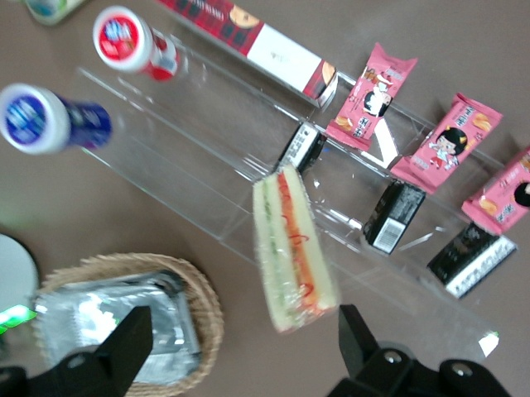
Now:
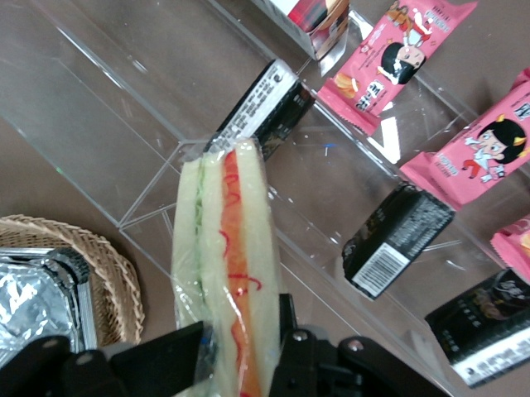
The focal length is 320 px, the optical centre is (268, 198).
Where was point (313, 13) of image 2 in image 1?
[317, 88]
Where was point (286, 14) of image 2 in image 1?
[301, 91]
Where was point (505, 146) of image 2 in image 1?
[455, 145]
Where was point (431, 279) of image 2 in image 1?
[430, 245]
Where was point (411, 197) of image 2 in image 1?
[398, 187]
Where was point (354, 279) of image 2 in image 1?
[374, 244]
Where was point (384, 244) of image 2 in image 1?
[388, 218]
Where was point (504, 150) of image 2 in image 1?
[455, 147]
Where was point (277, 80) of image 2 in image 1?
[306, 134]
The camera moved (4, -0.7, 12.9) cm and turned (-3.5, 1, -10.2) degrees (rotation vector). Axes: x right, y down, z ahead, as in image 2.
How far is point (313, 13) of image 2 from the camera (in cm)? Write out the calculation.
Same point in image 1: (317, 88)
Lens distortion: small
Without the rotation = (317, 88) rotated by (3.5, -1, 10.2) degrees = (333, 76)
Shift in y = 76 - 13 = 63 px
Pixels from centre = 76 - 198 = -122 px
Depth = (focal length * move down - pixels from centre * move ahead) / shift = (320 * (-0.7) - (-122) * 12.9) / 63 = (-224 - (-1573.8)) / 63 = 1349.8 / 63 = 21.4 cm
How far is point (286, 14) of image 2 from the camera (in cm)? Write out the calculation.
Same point in image 1: (301, 91)
Lens distortion: small
Without the rotation = (301, 91) rotated by (3.5, -1, 10.2) degrees = (317, 76)
Shift in y = 76 - 14 = 62 px
Pixels from centre = 76 - 198 = -122 px
Depth = (focal length * move down - pixels from centre * move ahead) / shift = (320 * (-0.7) - (-122) * 12.9) / 62 = (-224 - (-1573.8)) / 62 = 1349.8 / 62 = 21.8 cm
